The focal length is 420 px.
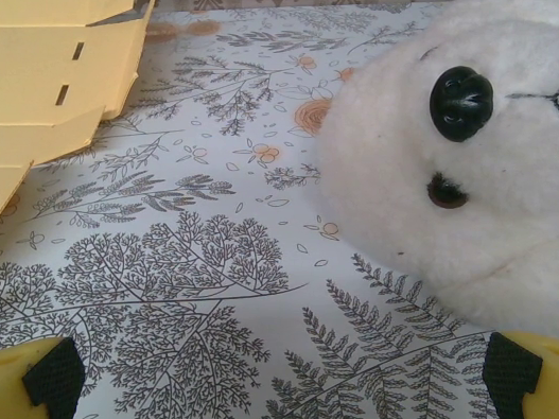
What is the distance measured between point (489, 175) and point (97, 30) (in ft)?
0.998

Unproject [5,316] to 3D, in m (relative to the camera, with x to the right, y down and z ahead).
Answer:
(-0.120, 0.047, 0.182)

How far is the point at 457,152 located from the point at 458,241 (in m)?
0.035

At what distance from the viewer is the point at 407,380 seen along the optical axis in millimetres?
164

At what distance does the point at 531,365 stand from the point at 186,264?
15.2 cm

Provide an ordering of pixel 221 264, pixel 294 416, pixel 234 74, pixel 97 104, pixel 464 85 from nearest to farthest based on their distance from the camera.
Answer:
pixel 464 85
pixel 294 416
pixel 221 264
pixel 97 104
pixel 234 74

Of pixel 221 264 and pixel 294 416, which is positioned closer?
pixel 294 416

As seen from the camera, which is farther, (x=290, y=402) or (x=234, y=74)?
(x=234, y=74)

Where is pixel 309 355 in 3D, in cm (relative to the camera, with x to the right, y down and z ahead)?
(1.2, 6.0, 17.1)

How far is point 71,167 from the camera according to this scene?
0.243 m

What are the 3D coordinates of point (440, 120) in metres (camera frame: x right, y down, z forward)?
(0.050, -0.028, 0.127)

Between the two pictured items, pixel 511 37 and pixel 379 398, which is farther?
pixel 379 398

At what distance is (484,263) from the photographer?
0.148 m

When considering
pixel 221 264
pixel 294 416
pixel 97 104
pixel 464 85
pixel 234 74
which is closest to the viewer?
pixel 464 85

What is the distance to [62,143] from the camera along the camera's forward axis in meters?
0.247

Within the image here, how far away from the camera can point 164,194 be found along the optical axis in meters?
0.228

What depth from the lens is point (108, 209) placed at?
0.727ft

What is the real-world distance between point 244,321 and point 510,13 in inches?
6.49

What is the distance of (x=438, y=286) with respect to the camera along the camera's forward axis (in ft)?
0.553

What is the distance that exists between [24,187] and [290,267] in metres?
0.158

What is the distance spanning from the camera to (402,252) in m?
0.168

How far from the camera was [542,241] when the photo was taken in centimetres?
14.0
